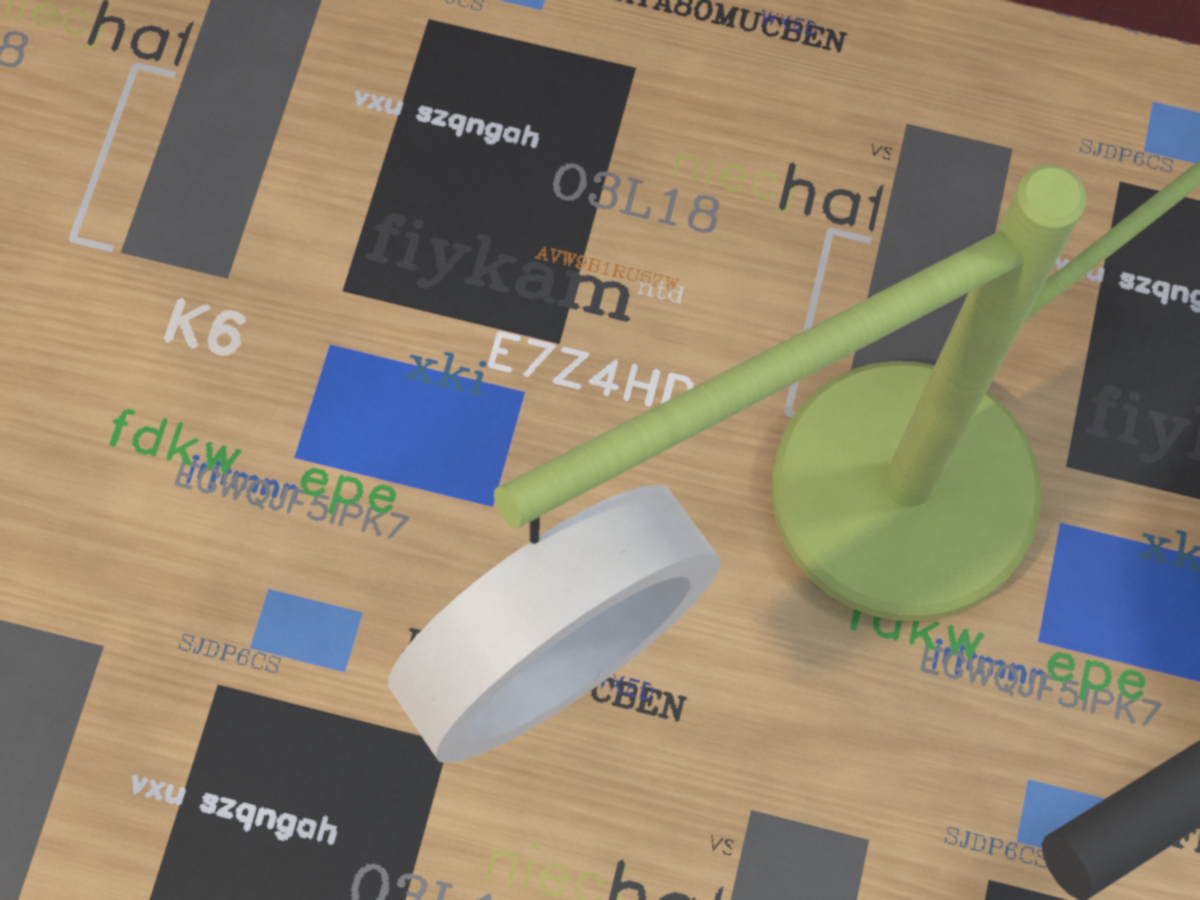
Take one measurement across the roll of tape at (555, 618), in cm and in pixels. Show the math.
Actual size ≈ 9.4 cm
Edge pixels: (412, 721), (692, 521)
Apparent size = √((692 - 412)² + (721 - 521)²) = 344 px
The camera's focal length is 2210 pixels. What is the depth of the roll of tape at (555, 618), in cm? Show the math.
Distance = focal length · actual size / apparent size = 2210 · 9.4 / 344 = 60.4 cm
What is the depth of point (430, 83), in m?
0.894
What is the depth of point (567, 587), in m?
0.576
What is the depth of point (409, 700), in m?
0.602
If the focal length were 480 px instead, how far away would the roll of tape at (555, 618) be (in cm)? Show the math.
Distance = focal length · actual size / apparent size = 480 · 9.4 / 344 = 13.1 cm
